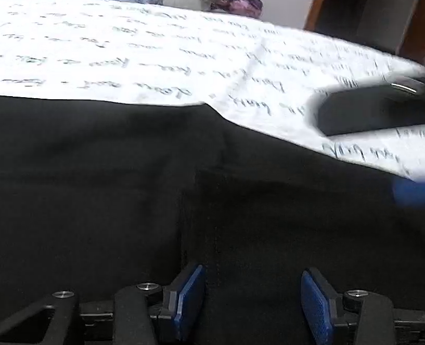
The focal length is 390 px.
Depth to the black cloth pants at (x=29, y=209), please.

6.7 in, roughly.

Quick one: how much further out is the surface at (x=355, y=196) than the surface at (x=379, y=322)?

by 4.9 in

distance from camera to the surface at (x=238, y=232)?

About 6.7 in from the camera.

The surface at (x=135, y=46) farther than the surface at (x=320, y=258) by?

Estimated 10.5 in.

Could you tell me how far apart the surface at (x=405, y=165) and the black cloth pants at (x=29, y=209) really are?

Around 11.4 in, point to point.

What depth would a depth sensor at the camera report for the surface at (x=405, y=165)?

I'd say 12.0 in.

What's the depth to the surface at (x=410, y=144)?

I'd say 13.8 in.

